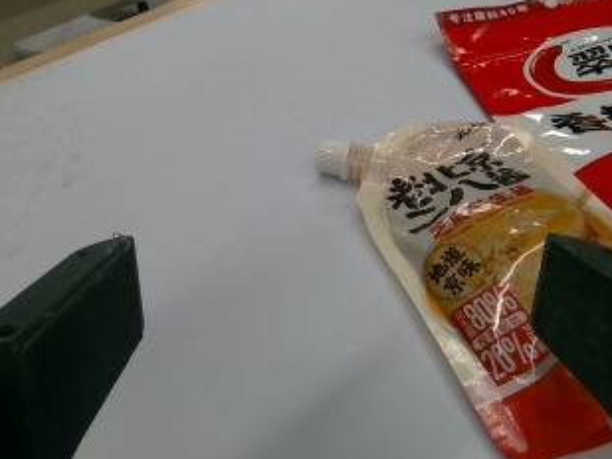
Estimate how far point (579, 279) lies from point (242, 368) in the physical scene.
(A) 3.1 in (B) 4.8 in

B

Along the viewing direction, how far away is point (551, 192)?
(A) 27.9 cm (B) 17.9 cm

B

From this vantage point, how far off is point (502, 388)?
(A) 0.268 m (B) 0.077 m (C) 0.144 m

C

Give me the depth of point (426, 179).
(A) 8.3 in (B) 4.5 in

A

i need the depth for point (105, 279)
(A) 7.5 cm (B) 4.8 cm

A

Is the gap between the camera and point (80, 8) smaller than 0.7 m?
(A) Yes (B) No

B

